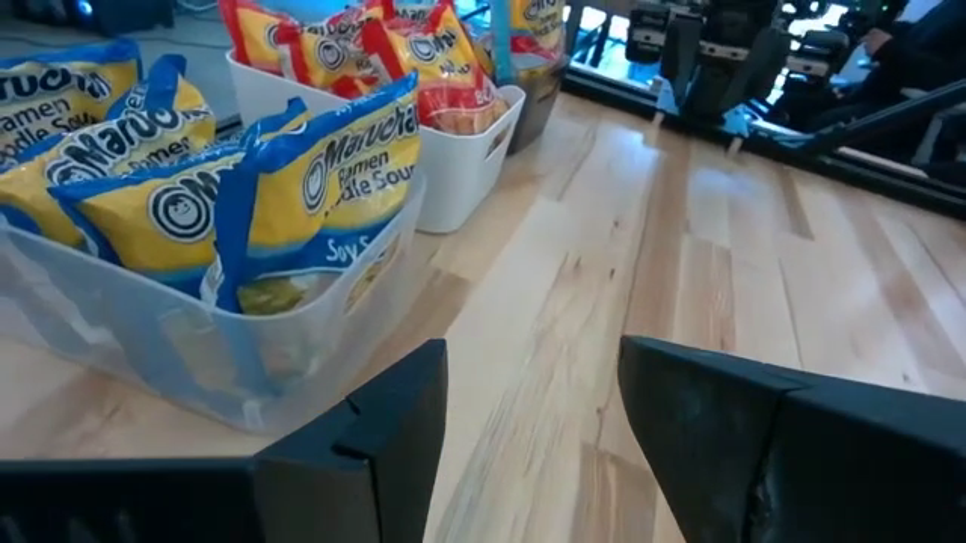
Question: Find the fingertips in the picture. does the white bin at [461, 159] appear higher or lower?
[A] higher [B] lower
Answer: A

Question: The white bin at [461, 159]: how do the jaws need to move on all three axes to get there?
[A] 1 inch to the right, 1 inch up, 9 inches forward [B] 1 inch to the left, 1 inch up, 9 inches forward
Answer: B

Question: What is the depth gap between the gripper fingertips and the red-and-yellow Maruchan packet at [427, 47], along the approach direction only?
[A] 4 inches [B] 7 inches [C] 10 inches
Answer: C

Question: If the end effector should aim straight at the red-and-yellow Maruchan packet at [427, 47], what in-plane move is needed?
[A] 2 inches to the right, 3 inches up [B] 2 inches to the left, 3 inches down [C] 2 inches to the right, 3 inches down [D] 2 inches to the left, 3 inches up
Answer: D

